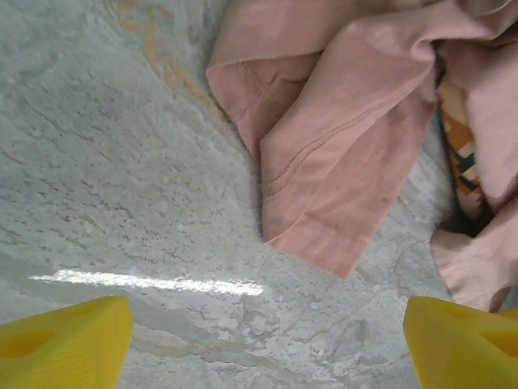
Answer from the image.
**I need the distance between the fingertips and the pink cloth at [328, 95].**
4.2 in

